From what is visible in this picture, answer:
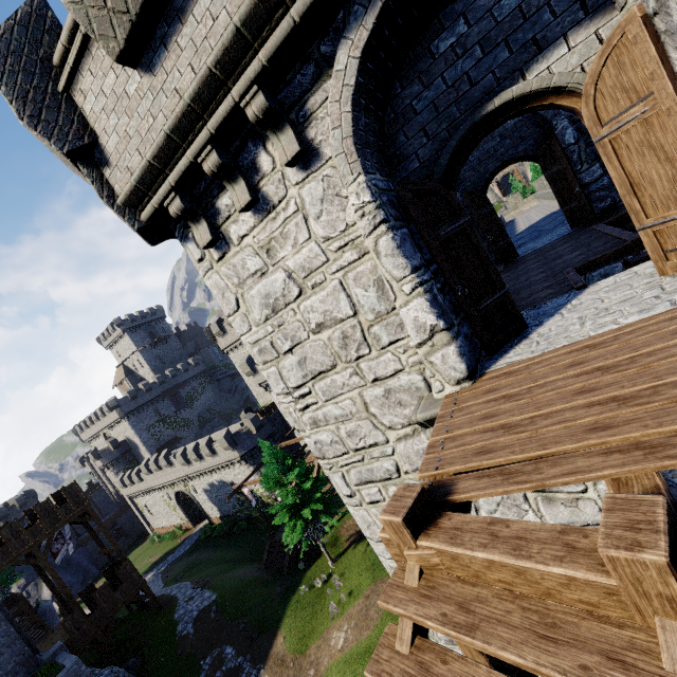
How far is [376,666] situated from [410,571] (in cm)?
58

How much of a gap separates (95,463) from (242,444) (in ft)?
139

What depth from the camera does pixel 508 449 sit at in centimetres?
276

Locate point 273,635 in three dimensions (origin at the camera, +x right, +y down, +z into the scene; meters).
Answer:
(-4.35, 19.82, 22.61)

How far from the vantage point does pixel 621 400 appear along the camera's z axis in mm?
2564

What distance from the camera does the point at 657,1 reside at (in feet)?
9.53

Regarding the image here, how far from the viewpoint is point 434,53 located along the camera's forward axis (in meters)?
4.31

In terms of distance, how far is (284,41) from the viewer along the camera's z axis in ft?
11.9

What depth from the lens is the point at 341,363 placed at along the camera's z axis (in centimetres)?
526

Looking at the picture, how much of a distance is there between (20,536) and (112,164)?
105ft

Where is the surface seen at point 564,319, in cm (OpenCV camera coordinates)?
(300, -25, 450)

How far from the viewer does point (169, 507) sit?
52281 millimetres

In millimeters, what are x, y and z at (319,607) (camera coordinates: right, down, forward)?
(-1261, 18342, 23062)

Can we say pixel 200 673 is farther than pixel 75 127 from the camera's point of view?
Yes

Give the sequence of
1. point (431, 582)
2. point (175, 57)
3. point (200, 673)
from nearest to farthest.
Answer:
point (431, 582), point (175, 57), point (200, 673)

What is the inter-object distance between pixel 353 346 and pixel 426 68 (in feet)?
12.5

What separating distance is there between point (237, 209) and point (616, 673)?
542 cm

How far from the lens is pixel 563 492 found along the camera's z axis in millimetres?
4445

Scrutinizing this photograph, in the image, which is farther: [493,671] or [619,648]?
[493,671]

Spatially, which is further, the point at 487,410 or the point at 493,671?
the point at 487,410

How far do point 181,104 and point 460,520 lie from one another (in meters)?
5.43

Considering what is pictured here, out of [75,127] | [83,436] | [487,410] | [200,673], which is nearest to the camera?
[487,410]

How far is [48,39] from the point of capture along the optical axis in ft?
16.5
